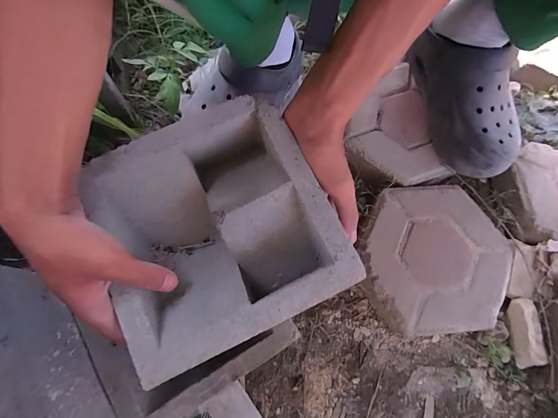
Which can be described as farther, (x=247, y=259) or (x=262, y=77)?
(x=262, y=77)

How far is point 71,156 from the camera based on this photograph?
25.6 centimetres

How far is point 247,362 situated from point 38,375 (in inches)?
7.25

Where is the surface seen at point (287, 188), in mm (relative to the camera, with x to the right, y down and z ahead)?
(7, -18, 282)

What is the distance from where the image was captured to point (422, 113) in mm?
473

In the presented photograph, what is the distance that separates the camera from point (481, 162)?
1.373 ft

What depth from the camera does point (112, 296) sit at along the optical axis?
0.26 metres

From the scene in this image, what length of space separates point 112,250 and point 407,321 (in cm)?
34.7

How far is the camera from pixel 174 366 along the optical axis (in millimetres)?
245

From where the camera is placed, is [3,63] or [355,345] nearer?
[3,63]

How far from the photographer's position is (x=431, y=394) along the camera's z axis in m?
0.42

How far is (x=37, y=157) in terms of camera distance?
23.1cm

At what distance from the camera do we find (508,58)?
16.31 inches

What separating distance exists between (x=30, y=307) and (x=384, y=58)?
0.38 metres

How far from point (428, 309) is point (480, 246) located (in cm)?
11.6

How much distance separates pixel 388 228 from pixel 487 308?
0.15 metres

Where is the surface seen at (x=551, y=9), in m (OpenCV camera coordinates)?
(0.263, -0.193, 0.306)

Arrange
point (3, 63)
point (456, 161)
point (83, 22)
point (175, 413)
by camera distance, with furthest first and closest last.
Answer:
point (456, 161)
point (175, 413)
point (83, 22)
point (3, 63)

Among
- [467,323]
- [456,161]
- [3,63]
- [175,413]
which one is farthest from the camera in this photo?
[456,161]

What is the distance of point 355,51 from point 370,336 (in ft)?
1.20

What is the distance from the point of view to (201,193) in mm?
314

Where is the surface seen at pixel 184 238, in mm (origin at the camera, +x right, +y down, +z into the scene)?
(-98, 31, 329)

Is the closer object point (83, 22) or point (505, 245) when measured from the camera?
point (83, 22)
